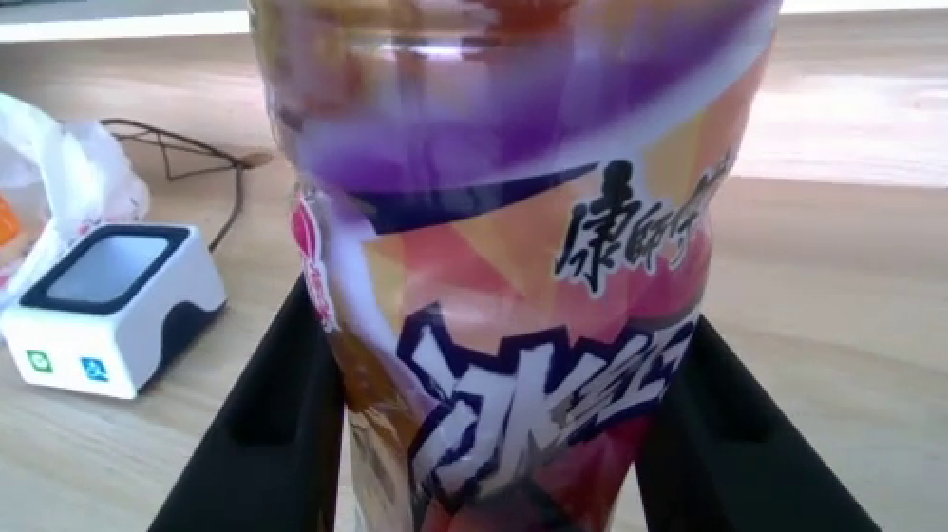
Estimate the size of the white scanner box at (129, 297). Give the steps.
True size ≈ 14.0 cm
Edges: (36, 384), (198, 234)
Size in pixels = √((198 - 36)² + (384 - 234)²) = 221 px
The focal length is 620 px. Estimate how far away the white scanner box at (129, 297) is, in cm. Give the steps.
Distance from the camera = focal length · true size / size in pixels = 620 · 14.0 / 221 = 39.3 cm
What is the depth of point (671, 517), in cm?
8.5
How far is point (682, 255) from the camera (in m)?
0.073
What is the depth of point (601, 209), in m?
0.065
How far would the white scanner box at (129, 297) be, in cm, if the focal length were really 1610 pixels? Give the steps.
Distance from the camera = focal length · true size / size in pixels = 1610 · 14.0 / 221 = 102.0 cm
